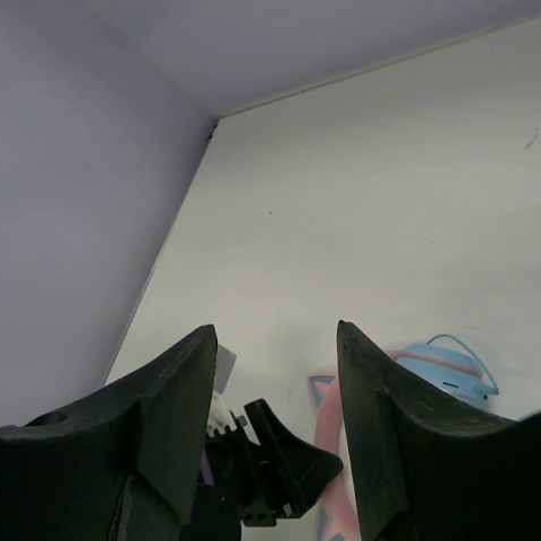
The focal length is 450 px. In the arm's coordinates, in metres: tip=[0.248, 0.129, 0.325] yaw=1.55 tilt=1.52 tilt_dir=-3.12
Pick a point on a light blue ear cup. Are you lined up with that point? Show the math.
Light blue ear cup: at (451, 371)
Where the gripper would land, going straight down: (526, 479)
Error right in the image ~ -0.016 m
Error up in the image ~ 0.070 m
Image right, in the arm's axes = (cos(yaw), sin(yaw)) = (cos(1.55), sin(1.55)) = (0.021, 1.000)
Image up, in the arm's axes = (-sin(yaw), cos(yaw)) = (-1.000, 0.021)
Move = error right * image right + error up * image up = -0.016 * (0.021, 1.000) + 0.070 * (-1.000, 0.021) = (-0.070, -0.015) m
Goal = tip + move = (0.248, 0.129) + (-0.070, -0.015) = (0.178, 0.114) m
Distance to move = sqrt((-0.070)**2 + (-0.015)**2) = 0.072 m
Lined up (within 0.02 m)? 0.072 >= 0.02, so no
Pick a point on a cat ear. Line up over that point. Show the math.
Cat ear: at (320, 380)
Where the gripper would land, going straight down: (526, 479)
Error right in the image ~ -0.184 m
Error up in the image ~ 0.128 m
Image right, in the arm's axes = (cos(yaw), sin(yaw)) = (cos(1.55), sin(1.55)) = (0.021, 1.000)
Image up, in the arm's axes = (-sin(yaw), cos(yaw)) = (-1.000, 0.021)
Move = error right * image right + error up * image up = -0.184 * (0.021, 1.000) + 0.128 * (-1.000, 0.021) = (-0.132, -0.181) m
Goal = tip + move = (0.248, 0.129) + (-0.132, -0.181) = (0.116, -0.052) m
Distance to move = sqrt((-0.132)**2 + (-0.181)**2) = 0.224 m
Already lined up (within 0.02 m)? 0.224 >= 0.02, so no
